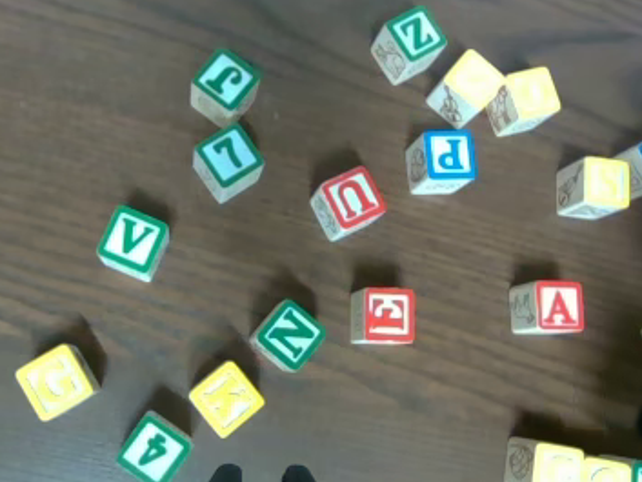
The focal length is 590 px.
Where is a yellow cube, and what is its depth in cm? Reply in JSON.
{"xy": [226, 399], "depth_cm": 31.5}
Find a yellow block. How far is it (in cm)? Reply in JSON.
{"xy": [606, 479], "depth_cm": 33.4}
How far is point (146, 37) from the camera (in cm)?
36.9
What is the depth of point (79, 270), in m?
0.345
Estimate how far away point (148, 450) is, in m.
0.307
